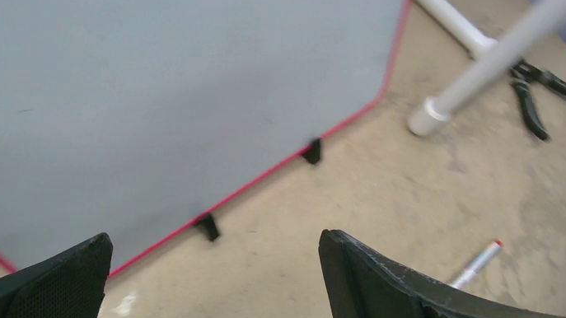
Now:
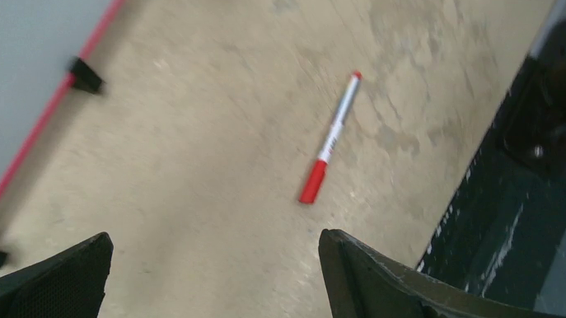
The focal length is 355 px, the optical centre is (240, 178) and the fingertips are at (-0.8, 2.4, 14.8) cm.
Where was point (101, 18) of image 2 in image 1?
[340, 122]
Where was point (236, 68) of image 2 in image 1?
[408, 194]
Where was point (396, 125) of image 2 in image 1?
[517, 297]
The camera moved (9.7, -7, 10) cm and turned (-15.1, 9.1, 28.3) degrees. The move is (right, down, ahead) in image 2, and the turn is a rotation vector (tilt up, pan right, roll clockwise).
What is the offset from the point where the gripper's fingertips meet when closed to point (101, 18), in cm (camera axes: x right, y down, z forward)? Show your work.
In image 1: (340, 122)
Lens distortion: small
Corrected for the turn = (340, 122) rotated by (15.1, -9.1, -28.3) degrees = (225, -5)
Disparity in x = 225 - 101 = 124 px
Pixels from centre = 225 - 240 = -15 px
Depth = (focal length * move right - pixels from centre * move ahead) / disparity = (355 * 9.7 - (-15) * 10) / 124 = (3443.5 - (-150)) / 124 = 3593.5 / 124 = 29.0 cm
Right of the camera = (x - centre x) * depth / focal length = (101 - 240) * 29.0 / 355 = -11.4 cm
Down from the camera = (y - centre y) * depth / focal length = (18 - 178) * 29.0 / 355 = -13.1 cm
From the fingertips = (right, down, depth) - fingertips = (-11.4, -13.1, 29.0) - (-0.8, 2.4, 14.8) = (-10.6, -15.5, 14.2) cm
Between the fingers? no
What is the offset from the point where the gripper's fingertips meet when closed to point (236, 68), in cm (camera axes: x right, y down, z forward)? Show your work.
In image 1: (408, 194)
Lens distortion: small
Corrected for the turn = (408, 194) rotated by (15.1, -9.1, -28.3) degrees = (317, 36)
Disparity in x = 317 - 236 = 81 px
Pixels from centre = 317 - 240 = 77 px
Depth = (focal length * move right - pixels from centre * move ahead) / disparity = (355 * 9.7 - 77 * 10) / 81 = (3443.5 - 770) / 81 = 2673.5 / 81 = 33.0 cm
Right of the camera = (x - centre x) * depth / focal length = (236 - 240) * 33.0 / 355 = -0.4 cm
Down from the camera = (y - centre y) * depth / focal length = (68 - 178) * 33.0 / 355 = -10.2 cm
From the fingertips = (right, down, depth) - fingertips = (-0.4, -10.2, 33.0) - (-0.8, 2.4, 14.8) = (0.4, -12.6, 18.2) cm
Between the fingers? no
